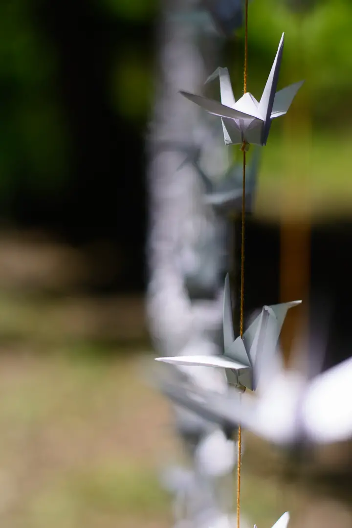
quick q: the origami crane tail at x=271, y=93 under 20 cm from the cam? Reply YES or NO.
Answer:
NO
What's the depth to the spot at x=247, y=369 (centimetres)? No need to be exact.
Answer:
Roughly 44 cm.
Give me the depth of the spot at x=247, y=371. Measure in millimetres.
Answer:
Roughly 438 mm from the viewpoint.
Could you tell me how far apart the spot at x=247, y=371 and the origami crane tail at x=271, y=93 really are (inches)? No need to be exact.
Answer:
It's about 6 in.
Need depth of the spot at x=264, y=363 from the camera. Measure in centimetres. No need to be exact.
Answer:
Approximately 44 cm.
